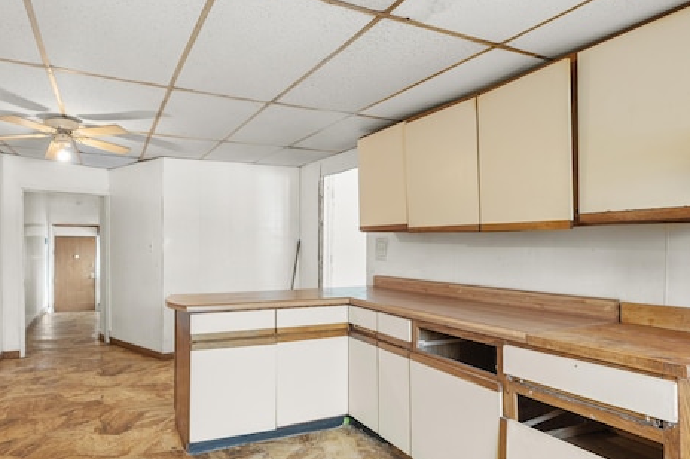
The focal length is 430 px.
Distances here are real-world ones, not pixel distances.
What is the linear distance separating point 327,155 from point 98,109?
244 cm

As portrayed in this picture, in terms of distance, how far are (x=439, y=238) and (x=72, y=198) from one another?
7631 mm

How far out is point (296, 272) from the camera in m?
5.59

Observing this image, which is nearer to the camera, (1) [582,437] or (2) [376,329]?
(1) [582,437]

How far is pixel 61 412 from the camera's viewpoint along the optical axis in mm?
3169

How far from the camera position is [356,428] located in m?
3.04

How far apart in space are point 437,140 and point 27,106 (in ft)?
9.57

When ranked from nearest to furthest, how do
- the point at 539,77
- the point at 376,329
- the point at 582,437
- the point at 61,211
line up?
the point at 582,437
the point at 539,77
the point at 376,329
the point at 61,211

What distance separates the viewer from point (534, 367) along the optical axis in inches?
71.4

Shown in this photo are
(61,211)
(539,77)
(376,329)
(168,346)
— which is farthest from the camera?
(61,211)

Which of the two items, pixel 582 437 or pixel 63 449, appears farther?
pixel 63 449

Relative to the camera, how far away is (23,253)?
4.77 meters

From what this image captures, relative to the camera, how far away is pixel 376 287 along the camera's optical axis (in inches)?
156

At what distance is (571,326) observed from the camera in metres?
2.05

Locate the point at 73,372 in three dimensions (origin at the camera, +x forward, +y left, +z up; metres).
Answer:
(4.25, 2.87, -1.51)

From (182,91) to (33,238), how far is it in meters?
6.85

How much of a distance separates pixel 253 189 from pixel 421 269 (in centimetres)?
271

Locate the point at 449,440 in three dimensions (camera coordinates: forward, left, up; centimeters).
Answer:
(219, -52, -108)

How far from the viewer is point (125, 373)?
168 inches

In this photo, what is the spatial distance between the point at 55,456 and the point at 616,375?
3.02 meters

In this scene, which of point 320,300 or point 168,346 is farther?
point 168,346

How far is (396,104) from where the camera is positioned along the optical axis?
3.15 metres

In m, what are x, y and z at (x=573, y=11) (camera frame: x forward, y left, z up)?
(1.98, -0.96, 0.92)
